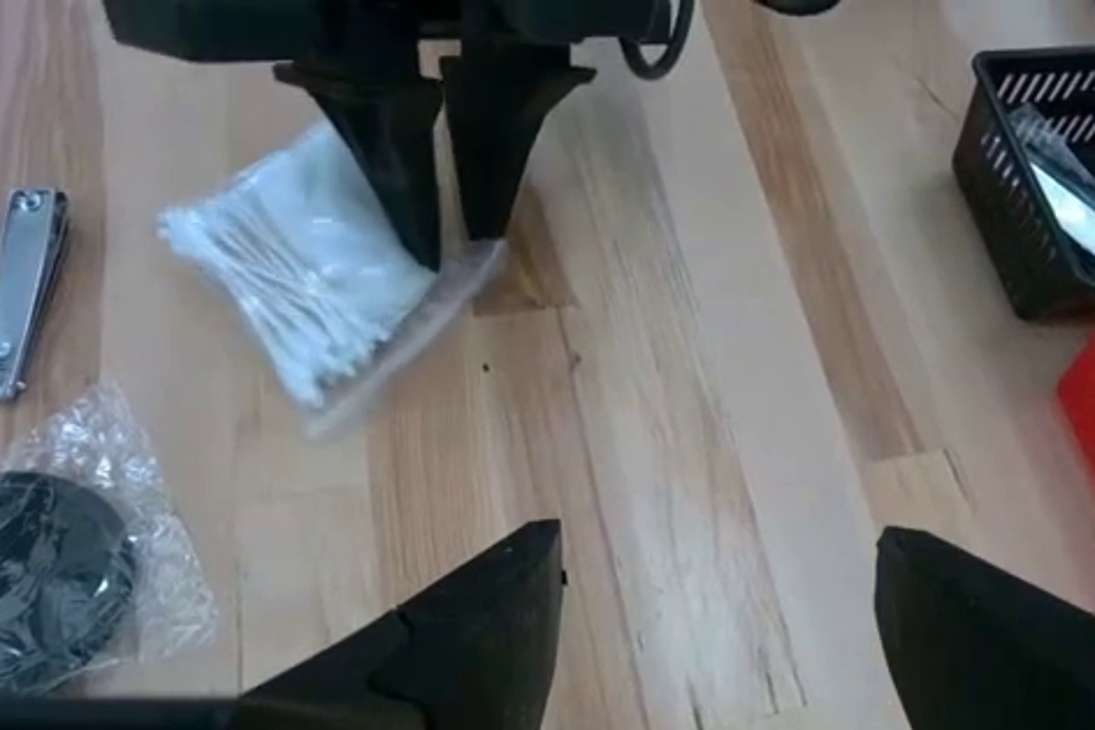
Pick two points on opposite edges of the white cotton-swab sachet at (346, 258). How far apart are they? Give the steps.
Physical size ≈ 9.1 cm
Opposite edges: (269, 156), (417, 353)
Apparent size = √((417 - 269)² + (353 - 156)²) = 246 px
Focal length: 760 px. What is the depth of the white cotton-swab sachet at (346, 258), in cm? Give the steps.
Distance from the camera = focal length · physical size / apparent size = 760 · 9.1 / 246 = 28.1 cm
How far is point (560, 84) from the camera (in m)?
0.259
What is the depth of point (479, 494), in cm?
26.4
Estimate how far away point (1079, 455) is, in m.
0.301
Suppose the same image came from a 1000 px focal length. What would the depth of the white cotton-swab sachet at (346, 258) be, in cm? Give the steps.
Distance from the camera = focal length · physical size / apparent size = 1000 · 9.1 / 246 = 37.0 cm
